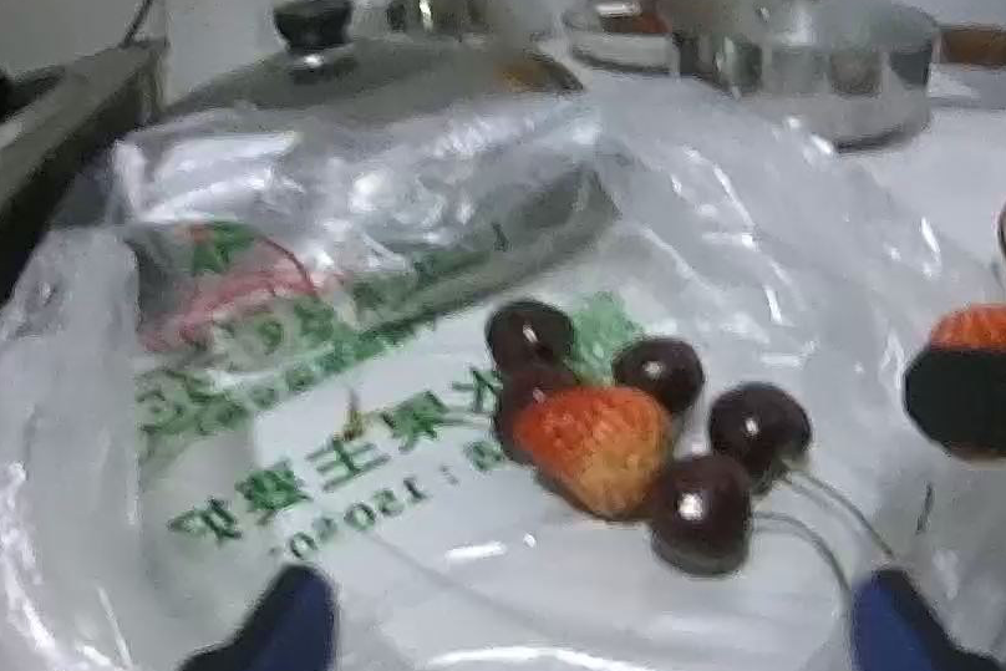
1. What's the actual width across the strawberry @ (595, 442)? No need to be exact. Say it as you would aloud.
Three centimetres.
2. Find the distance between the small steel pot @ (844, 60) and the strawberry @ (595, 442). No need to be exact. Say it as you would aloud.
Twenty-seven centimetres.
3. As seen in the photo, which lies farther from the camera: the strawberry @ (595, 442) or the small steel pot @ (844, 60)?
The small steel pot.
